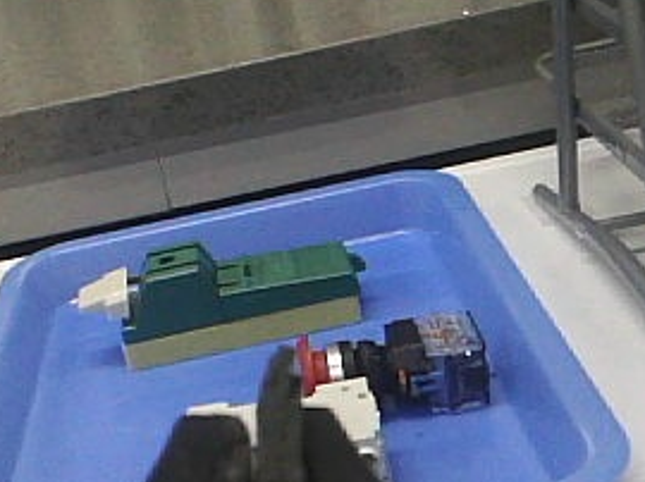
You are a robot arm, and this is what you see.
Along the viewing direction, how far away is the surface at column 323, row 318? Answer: approx. 22.9 in
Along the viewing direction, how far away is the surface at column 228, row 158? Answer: approx. 29.8 in
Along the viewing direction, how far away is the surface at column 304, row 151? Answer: approx. 29.9 in
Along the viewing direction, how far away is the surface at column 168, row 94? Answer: approx. 28.7 in
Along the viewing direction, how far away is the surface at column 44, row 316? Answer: approx. 25.4 in
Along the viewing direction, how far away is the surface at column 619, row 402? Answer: approx. 19.2 in
